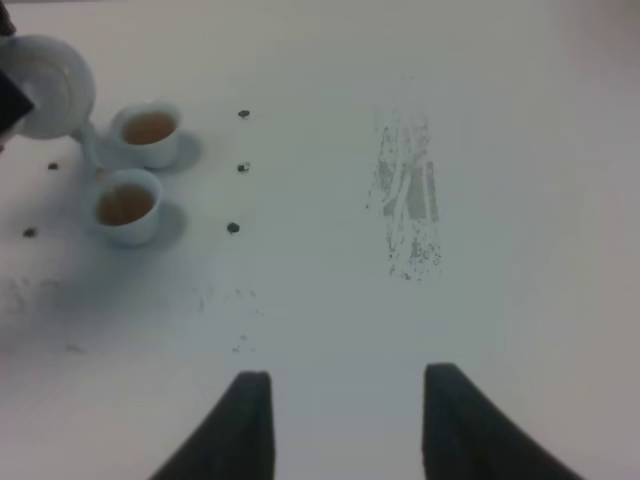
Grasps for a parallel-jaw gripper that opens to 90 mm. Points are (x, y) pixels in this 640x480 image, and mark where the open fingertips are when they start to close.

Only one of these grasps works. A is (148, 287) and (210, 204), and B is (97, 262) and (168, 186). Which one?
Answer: B

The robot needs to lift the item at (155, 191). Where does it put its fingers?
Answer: [[80, 242], [182, 203]]

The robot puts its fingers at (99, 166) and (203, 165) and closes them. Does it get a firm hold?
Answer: Yes

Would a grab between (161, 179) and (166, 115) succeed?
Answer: Yes

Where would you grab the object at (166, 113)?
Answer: [[107, 159], [200, 134]]

